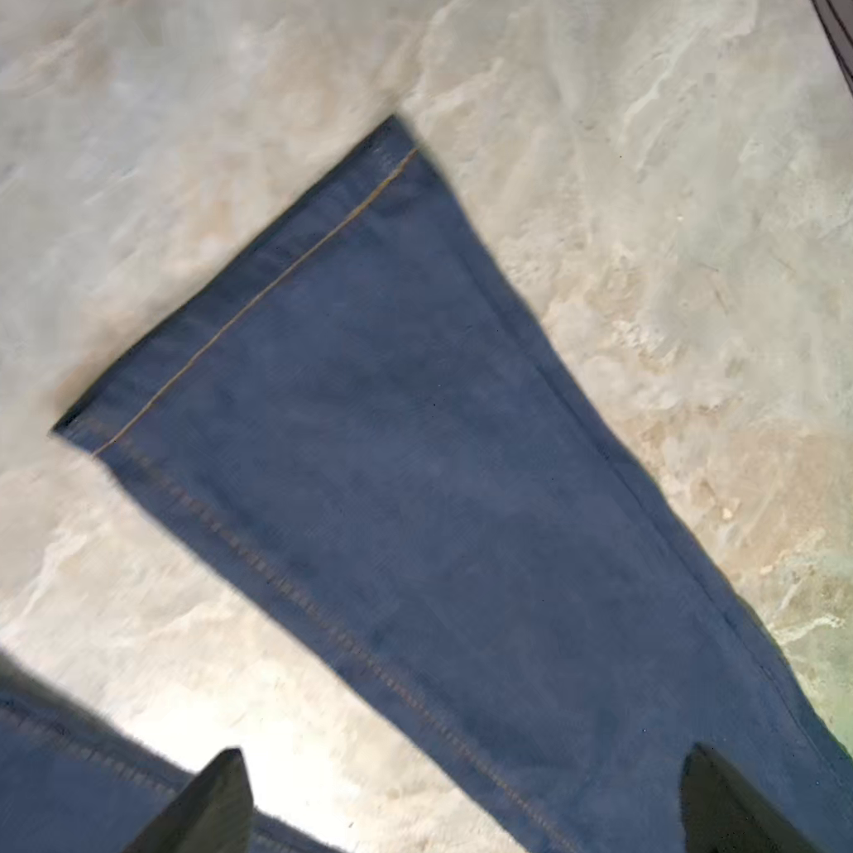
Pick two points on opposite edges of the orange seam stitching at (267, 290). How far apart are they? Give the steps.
Actual span ≈ 16.1 cm
Edge pixels: (92, 455), (417, 152)
Apparent span = sqrt((417 - 92)^2 + (455 - 152)^2) = 444 px
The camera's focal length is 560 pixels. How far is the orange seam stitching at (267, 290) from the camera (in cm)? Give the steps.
Depth = focal length * actual span / apparent span = 560 * 16.1 / 444 = 20.3 cm
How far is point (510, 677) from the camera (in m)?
0.282
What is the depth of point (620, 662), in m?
0.311
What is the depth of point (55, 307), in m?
0.185
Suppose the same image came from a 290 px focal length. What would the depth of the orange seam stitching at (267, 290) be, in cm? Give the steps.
Depth = focal length * actual span / apparent span = 290 * 16.1 / 444 = 10.5 cm
